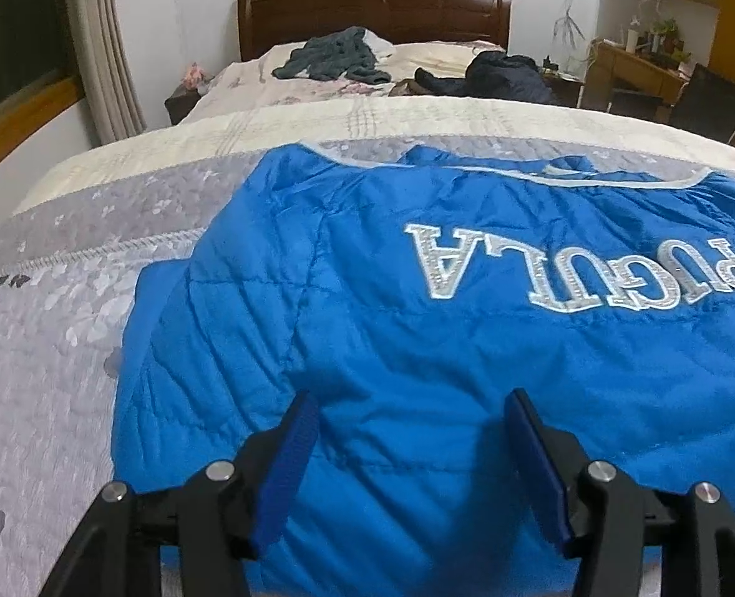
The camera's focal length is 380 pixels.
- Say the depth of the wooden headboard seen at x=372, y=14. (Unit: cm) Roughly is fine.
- I'd estimate 198 centimeters.
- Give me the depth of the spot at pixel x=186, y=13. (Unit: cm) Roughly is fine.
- 190 centimeters, roughly.
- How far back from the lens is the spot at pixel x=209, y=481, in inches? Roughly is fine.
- Roughly 3 inches from the viewpoint.
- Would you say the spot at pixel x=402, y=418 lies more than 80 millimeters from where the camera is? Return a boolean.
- True
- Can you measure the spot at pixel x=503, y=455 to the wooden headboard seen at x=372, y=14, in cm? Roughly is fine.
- Estimated: 265 centimeters.
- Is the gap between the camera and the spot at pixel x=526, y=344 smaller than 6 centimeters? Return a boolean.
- False
